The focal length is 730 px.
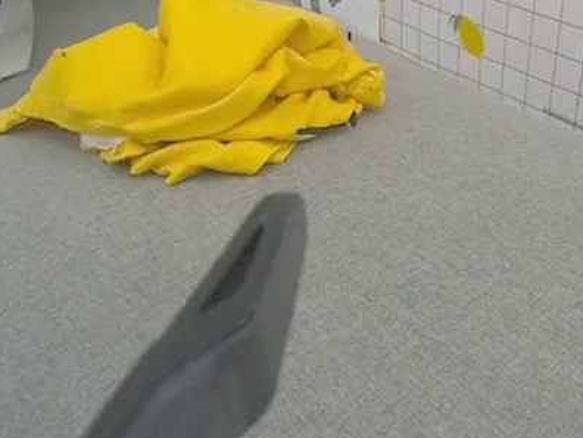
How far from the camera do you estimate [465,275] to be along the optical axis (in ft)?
1.11

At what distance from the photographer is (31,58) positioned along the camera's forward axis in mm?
1596

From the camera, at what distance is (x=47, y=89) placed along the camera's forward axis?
469 mm

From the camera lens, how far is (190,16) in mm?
439

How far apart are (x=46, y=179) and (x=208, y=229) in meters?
0.12

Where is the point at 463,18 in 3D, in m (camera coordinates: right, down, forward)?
(0.284, -0.331, 1.155)

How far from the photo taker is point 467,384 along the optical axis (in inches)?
11.22

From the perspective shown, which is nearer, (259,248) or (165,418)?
(165,418)

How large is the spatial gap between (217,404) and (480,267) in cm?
27.6

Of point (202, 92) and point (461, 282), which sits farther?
point (202, 92)

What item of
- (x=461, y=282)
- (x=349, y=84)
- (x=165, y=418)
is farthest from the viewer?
(x=349, y=84)

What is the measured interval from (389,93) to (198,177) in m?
0.17

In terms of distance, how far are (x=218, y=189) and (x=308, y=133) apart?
71mm

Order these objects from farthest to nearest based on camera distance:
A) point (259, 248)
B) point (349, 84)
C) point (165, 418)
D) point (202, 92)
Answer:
point (349, 84) > point (202, 92) > point (259, 248) > point (165, 418)

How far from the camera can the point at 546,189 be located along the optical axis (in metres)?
0.40

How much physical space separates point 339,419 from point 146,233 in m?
0.16

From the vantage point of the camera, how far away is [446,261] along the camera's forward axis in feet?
1.15

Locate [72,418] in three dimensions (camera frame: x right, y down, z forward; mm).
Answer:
(-81, 75, 303)

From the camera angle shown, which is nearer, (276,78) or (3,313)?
(3,313)

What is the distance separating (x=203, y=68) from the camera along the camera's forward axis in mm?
417

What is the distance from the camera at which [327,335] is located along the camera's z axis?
316 mm

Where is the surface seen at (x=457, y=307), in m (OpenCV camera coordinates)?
(0.074, 0.040, 0.321)

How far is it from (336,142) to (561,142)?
149mm
